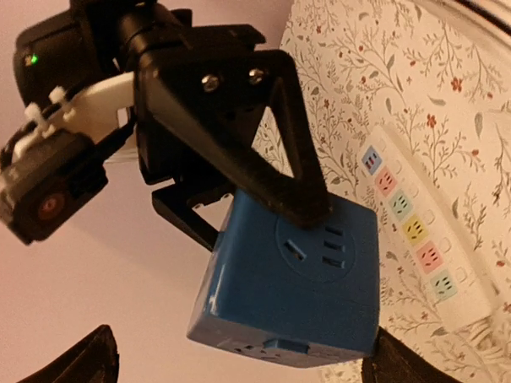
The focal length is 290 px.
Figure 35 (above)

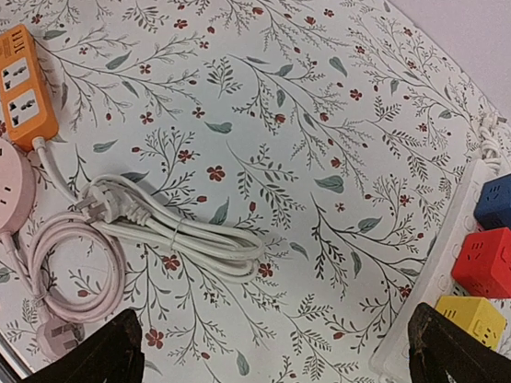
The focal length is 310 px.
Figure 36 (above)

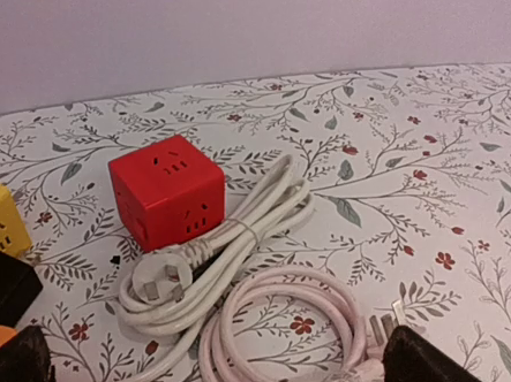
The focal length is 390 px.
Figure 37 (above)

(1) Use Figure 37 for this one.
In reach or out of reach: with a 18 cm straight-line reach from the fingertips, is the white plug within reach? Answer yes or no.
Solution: yes
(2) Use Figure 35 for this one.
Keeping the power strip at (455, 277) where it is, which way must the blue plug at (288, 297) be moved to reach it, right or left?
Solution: right
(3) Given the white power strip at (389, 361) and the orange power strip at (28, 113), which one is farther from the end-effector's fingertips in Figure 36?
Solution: orange power strip
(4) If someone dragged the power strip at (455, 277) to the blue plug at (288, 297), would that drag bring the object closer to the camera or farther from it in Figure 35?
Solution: closer
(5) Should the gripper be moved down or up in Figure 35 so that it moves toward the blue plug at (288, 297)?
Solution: up
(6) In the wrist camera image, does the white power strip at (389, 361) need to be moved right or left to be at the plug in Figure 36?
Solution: left
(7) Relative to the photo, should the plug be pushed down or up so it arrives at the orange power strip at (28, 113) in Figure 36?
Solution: up
